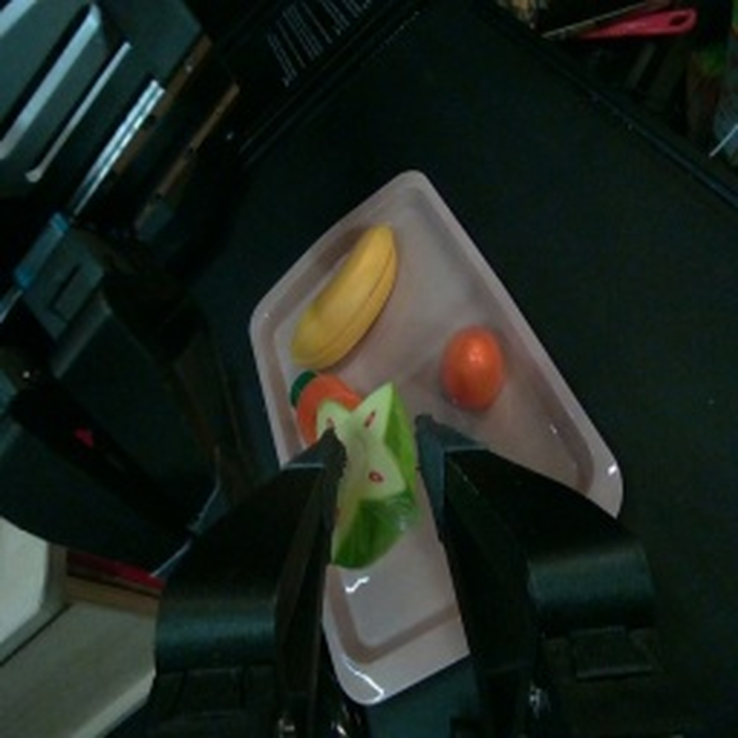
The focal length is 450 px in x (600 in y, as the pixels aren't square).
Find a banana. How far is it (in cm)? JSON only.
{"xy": [353, 289], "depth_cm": 26.9}
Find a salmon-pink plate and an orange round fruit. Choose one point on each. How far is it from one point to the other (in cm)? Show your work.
Salmon-pink plate: at (540, 439), depth ≈ 22.0 cm
Orange round fruit: at (477, 367), depth ≈ 21.9 cm
Offset across the image ≈ 4.1 cm
Depth offset = 22.0 - 21.9 = 0.1 cm
Total distance = √(offset across the image² + depth offset²) = √(4.1² + 0.1²) = 4.1 cm
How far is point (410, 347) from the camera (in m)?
0.268
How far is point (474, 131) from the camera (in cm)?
30.9
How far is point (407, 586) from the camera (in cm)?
22.2
